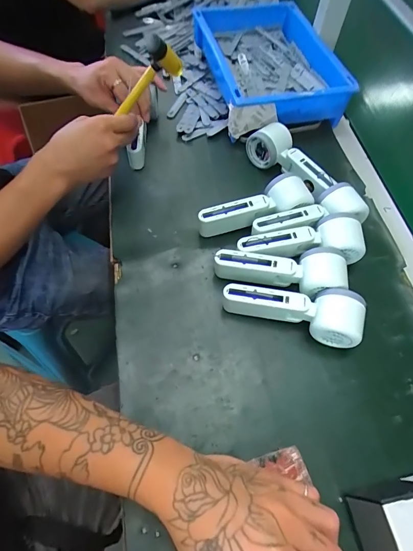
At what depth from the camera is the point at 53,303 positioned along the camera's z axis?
64.4 centimetres

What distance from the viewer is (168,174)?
1.874 feet

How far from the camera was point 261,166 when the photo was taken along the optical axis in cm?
56.5

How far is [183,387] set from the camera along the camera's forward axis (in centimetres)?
39.2

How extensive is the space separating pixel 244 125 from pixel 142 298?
0.349 m

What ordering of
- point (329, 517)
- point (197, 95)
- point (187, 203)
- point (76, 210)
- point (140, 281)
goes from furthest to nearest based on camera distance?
1. point (76, 210)
2. point (197, 95)
3. point (187, 203)
4. point (140, 281)
5. point (329, 517)

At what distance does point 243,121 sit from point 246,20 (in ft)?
1.204

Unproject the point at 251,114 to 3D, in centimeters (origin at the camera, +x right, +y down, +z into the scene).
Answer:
(7.3, -26.5, 54.8)

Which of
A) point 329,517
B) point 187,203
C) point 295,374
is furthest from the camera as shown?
point 187,203

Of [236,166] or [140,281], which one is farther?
[236,166]

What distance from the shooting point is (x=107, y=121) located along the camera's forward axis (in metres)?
0.434

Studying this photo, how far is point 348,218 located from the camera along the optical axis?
443 millimetres

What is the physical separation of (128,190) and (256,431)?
388 millimetres

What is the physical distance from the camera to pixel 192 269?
18.23 inches

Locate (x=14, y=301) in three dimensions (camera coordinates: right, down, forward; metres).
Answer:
(-0.364, 0.050, 0.633)

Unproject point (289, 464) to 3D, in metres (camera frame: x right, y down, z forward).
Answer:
(0.079, 0.180, 0.318)

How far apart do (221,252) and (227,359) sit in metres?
0.134

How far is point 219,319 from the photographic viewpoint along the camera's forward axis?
43.4 centimetres

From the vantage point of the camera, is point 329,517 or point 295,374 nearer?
point 329,517

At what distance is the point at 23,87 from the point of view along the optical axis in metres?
0.667

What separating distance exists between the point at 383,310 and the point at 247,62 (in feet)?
1.774

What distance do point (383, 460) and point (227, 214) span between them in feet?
1.120

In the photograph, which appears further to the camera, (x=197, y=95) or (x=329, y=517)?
(x=197, y=95)
